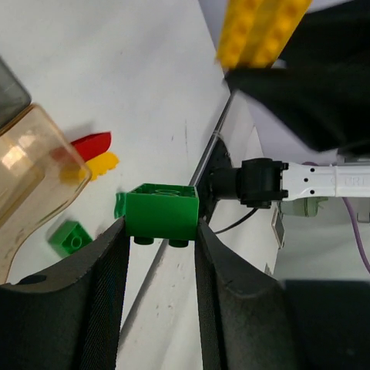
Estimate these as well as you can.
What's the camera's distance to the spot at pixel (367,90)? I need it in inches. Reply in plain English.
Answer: About 5 inches from the camera.
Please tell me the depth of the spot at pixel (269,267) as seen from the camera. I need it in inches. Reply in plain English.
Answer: 39 inches or so.
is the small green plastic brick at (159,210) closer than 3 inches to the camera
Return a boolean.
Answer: false
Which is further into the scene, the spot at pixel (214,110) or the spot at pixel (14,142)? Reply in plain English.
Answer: the spot at pixel (214,110)
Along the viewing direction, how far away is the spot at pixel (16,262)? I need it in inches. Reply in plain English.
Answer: That's 11 inches.
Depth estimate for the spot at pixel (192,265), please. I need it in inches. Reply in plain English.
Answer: Its depth is about 22 inches.
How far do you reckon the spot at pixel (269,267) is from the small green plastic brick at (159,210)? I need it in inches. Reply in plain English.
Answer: That's roughly 37 inches.
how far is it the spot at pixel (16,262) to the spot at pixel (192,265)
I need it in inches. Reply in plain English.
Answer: ~13 inches
